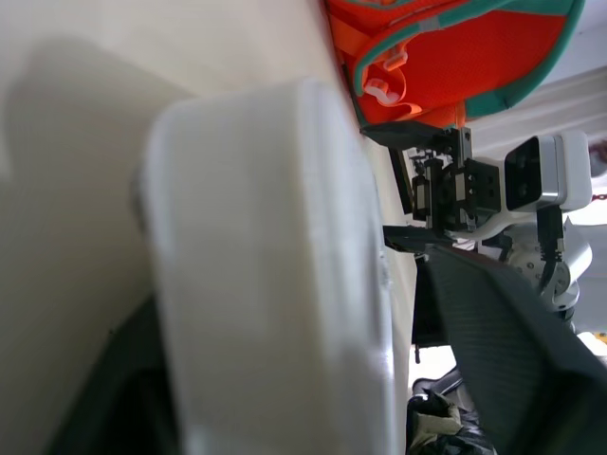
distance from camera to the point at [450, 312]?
9.0 centimetres from the camera.

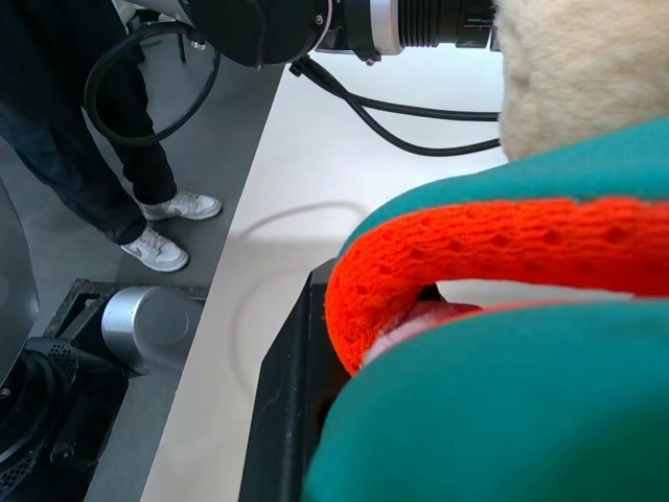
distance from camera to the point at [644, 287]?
4.7 centimetres from the camera.

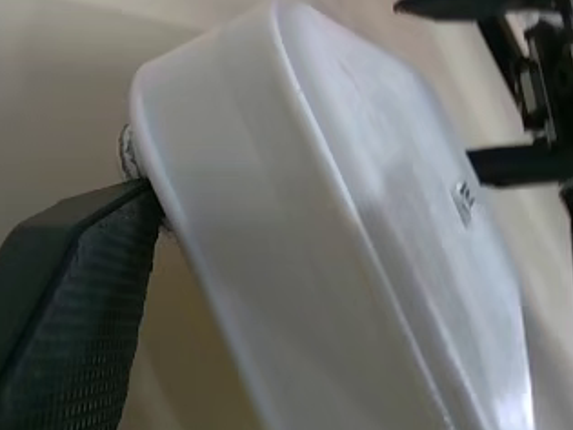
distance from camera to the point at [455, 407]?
8.2 centimetres from the camera.

